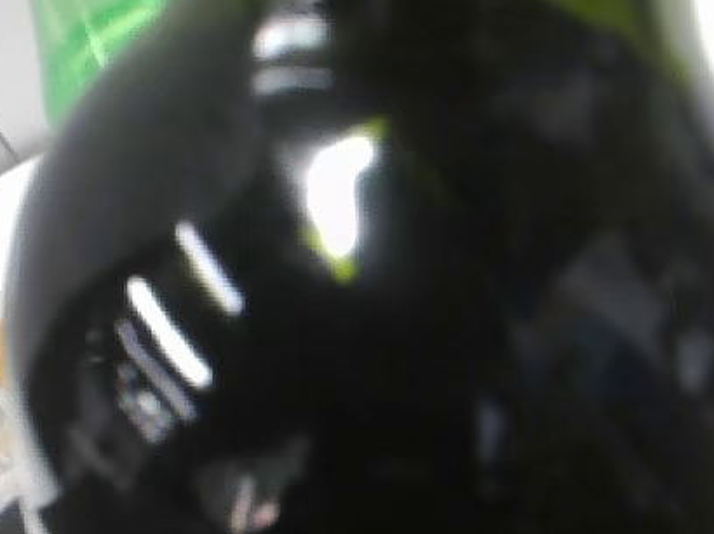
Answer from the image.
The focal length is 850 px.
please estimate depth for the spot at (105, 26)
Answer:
18.9 centimeters
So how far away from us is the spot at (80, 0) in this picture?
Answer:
18.5 centimeters
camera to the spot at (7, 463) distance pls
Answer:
27.0 centimeters
